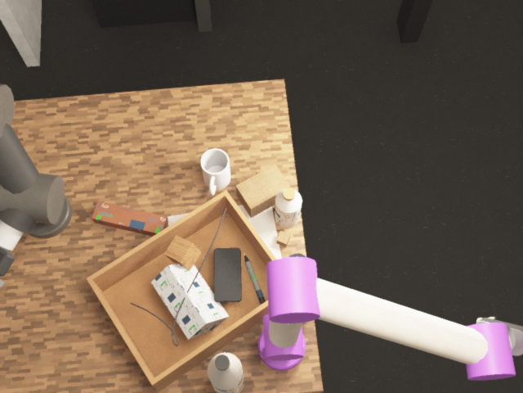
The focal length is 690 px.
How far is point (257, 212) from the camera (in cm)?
181.7
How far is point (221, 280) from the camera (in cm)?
170.6
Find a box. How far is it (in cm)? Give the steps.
Location: (261, 190)
Opposite edges: (241, 202), (285, 178)
Apparent span = sqrt((285 - 241)**2 + (202 - 178)**2) = 50 px
Actual span ~ 13.0 cm
Distance from the camera = focal length * actual span / apparent span = 690 * 13.0 / 50 = 179.4 cm
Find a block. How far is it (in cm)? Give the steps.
Location: (182, 252)
Opposite edges: (170, 245), (195, 260)
Apparent span = sqrt((195 - 170)**2 + (260 - 245)**2) = 29 px
Actual span ~ 7.2 cm
Distance from the camera = focal length * actual span / apparent span = 690 * 7.2 / 29 = 171.3 cm
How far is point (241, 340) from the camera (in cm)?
170.6
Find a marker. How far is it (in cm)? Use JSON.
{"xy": [254, 280], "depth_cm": 174.4}
